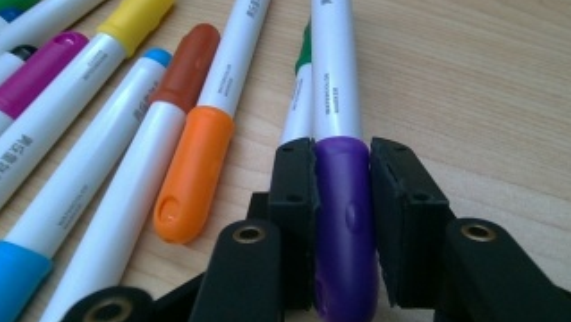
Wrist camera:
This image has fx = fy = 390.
Q1. Camera-to-spot at [27, 135] range? A rough figure will do.
A1. roughly 15 centimetres

Q2. Camera-to-spot at [439, 269] range? A rough figure will do.
A2. roughly 7 centimetres

Q3. Camera-to-spot at [366, 211] range? A rough figure will do.
A3. roughly 9 centimetres

Q4. Camera-to-spot at [90, 29] range? A rough figure will do.
A4. roughly 20 centimetres

Q5. Camera-to-spot at [435, 206] range? A rough figure will do.
A5. roughly 7 centimetres

Q6. Camera-to-spot at [308, 281] range? A rough figure will do.
A6. roughly 8 centimetres

Q7. Give me the depth of the spot at [61, 124]. A rough figure will do.
A7. roughly 16 centimetres

